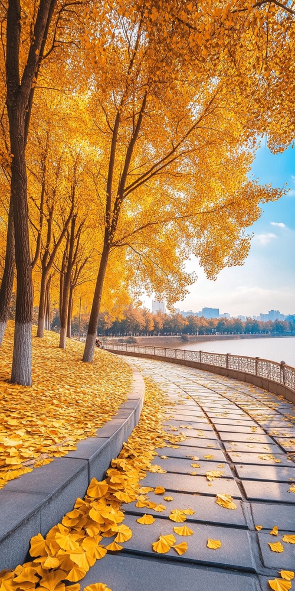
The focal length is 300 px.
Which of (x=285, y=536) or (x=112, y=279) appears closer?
(x=285, y=536)

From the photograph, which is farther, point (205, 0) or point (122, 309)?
point (122, 309)

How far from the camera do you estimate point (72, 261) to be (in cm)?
1512

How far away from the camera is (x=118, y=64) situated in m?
8.81

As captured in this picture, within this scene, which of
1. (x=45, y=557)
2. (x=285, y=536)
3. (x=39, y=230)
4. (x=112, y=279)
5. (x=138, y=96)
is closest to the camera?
(x=45, y=557)

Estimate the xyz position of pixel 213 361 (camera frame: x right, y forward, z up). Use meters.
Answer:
(3.47, 15.77, -3.47)

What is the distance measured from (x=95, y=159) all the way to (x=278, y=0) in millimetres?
8329

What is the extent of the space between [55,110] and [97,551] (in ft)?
41.2

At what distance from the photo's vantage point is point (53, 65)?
8688 mm

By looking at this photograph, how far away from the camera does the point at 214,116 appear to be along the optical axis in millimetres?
10164

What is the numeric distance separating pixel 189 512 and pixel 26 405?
2776mm

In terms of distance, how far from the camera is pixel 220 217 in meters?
11.4

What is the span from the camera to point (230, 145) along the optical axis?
419 inches

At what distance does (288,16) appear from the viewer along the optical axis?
571cm

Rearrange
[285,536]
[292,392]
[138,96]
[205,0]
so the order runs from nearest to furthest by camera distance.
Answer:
[285,536], [205,0], [292,392], [138,96]

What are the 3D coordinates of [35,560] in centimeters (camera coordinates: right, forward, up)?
(-64, 173, -151)

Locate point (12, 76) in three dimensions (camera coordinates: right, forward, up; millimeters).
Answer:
(-2388, 5348, 3873)

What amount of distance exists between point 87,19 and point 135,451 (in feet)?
29.7

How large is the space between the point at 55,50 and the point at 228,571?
10912 millimetres

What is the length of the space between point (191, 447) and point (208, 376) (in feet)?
32.0

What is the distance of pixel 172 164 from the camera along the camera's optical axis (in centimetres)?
1117

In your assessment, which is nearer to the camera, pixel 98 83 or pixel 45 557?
pixel 45 557

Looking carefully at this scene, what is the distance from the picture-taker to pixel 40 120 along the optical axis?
1091cm
